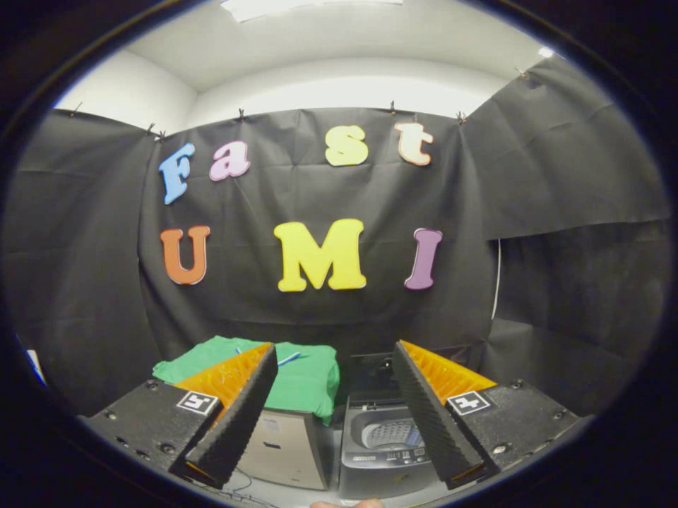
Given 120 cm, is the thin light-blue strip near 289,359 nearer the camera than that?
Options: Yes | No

Yes

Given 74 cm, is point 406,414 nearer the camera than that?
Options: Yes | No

Yes

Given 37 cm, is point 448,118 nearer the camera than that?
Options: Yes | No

No

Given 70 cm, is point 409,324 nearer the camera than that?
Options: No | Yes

No

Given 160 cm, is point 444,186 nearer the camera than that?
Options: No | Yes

Yes

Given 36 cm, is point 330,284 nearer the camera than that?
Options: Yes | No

No

